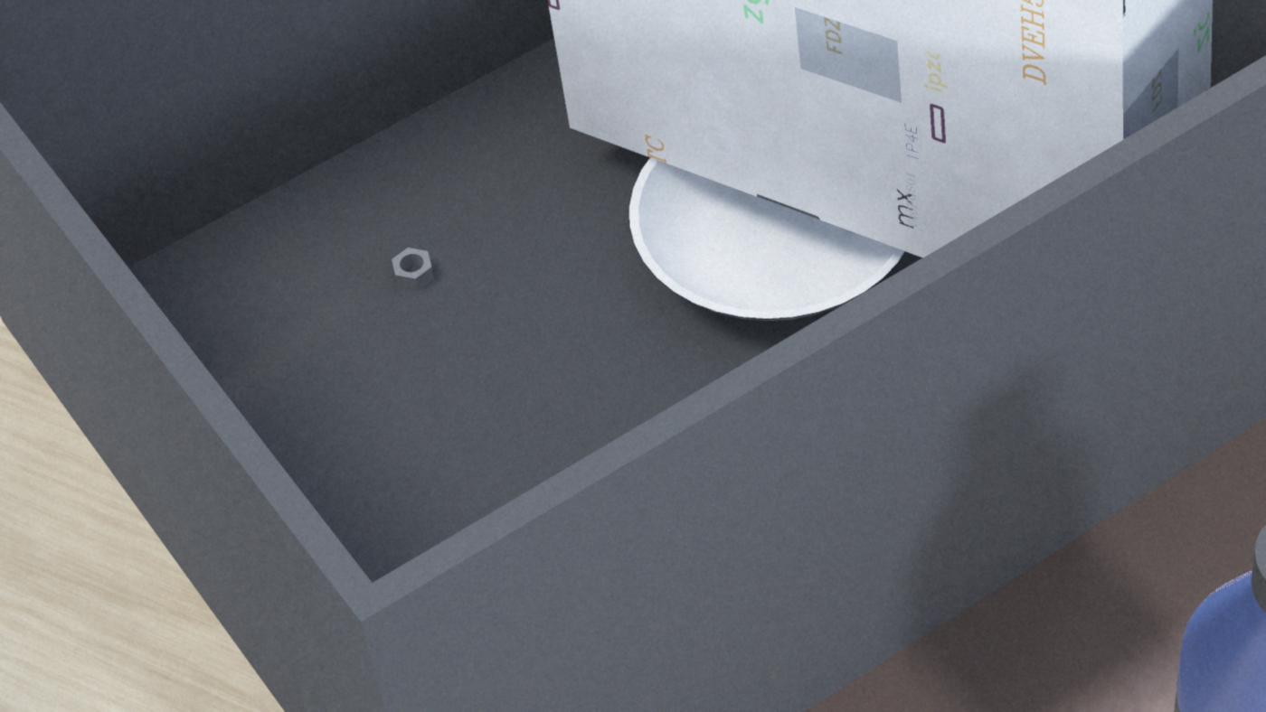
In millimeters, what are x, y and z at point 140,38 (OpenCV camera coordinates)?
(-163, -105, 987)

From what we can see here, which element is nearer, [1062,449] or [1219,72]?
[1062,449]

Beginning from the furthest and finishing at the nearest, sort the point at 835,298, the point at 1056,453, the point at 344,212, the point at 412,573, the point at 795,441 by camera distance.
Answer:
the point at 344,212 > the point at 835,298 > the point at 1056,453 > the point at 795,441 > the point at 412,573

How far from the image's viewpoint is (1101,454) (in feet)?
3.03

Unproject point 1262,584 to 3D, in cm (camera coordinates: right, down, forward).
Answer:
(15.7, 5.7, 74.2)

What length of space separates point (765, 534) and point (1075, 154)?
164mm

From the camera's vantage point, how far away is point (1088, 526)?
0.95m

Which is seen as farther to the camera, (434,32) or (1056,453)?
(434,32)

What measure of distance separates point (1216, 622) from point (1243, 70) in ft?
0.54

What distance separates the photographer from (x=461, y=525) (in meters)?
0.97

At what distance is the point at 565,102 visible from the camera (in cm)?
108.6

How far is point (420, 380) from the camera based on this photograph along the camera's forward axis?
1010 mm

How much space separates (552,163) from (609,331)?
0.08 m

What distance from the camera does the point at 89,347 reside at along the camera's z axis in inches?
35.58

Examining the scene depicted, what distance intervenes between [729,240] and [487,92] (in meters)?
0.12

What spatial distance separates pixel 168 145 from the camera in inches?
40.39

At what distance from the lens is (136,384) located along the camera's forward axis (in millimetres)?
862
